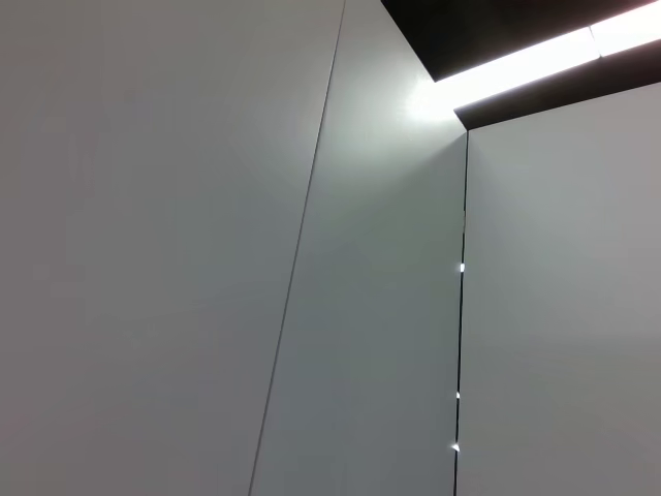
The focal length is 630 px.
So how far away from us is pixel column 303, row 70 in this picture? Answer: about 75.5 centimetres
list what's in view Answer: Pale grey wall panels, a bright light fixture and a dark area overhead.
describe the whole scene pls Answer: The view looks up at large, plain grey panels with thin seams between them. A bright white light runs across a dark area at the top right, and a few small bright spots show along the dark gap between two panels. No gripper or loose objects are visible.
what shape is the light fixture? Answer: Long, straight and narrow
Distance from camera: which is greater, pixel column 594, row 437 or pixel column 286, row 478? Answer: pixel column 594, row 437
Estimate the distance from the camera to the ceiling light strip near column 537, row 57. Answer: about 266.1 centimetres
